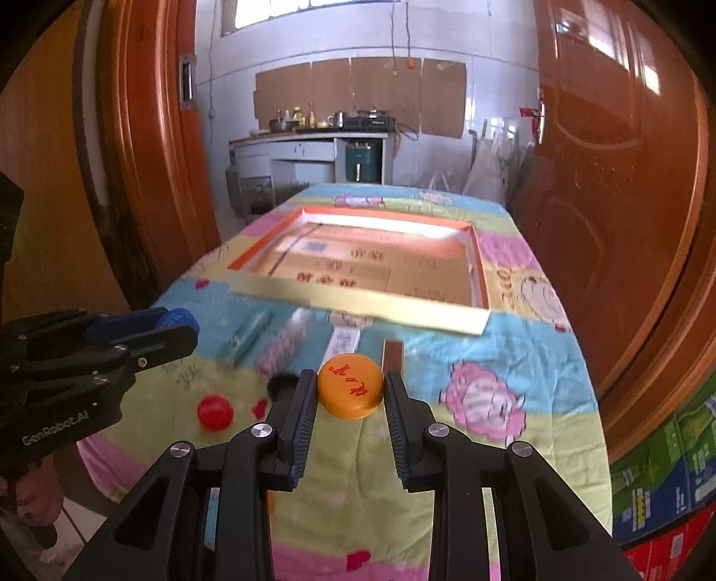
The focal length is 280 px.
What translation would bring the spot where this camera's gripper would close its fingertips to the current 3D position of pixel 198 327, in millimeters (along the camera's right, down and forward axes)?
(-93, -24, 16)

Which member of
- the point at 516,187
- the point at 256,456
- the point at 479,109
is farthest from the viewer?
the point at 479,109

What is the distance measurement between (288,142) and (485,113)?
150.1cm

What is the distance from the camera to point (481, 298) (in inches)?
10.82

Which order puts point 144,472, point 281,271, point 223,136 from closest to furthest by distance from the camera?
point 144,472 → point 281,271 → point 223,136

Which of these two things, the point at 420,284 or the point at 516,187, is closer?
the point at 420,284

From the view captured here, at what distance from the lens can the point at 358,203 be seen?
0.586 metres

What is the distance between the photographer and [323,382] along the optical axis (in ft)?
0.381

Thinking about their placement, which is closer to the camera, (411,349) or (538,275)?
(411,349)

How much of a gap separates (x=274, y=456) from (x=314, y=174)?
2.259m

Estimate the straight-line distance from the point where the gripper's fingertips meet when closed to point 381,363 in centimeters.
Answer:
11.2

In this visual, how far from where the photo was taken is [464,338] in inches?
9.97

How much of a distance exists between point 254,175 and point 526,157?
192.7 cm

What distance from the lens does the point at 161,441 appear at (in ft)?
0.547

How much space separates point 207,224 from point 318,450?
39.4 cm

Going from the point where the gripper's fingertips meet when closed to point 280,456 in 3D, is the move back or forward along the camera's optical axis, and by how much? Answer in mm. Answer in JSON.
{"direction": "back", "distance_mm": 63}

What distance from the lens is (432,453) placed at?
68 mm

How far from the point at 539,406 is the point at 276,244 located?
39.3cm

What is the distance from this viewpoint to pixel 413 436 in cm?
7.1

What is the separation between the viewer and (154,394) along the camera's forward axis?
0.201m

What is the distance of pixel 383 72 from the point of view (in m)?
1.551

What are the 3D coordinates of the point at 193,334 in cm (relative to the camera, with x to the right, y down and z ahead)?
(-8.9, 1.6, 13.5)

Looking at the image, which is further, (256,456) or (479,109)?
(479,109)

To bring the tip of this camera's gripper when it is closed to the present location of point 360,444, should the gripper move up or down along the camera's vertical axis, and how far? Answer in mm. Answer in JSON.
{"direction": "down", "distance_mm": 63}

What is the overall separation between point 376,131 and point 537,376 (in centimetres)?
169.7

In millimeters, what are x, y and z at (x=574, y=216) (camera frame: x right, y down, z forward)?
(636, -258, 571)

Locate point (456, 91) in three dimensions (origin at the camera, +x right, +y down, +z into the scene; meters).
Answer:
(0.778, -1.622, 1.508)
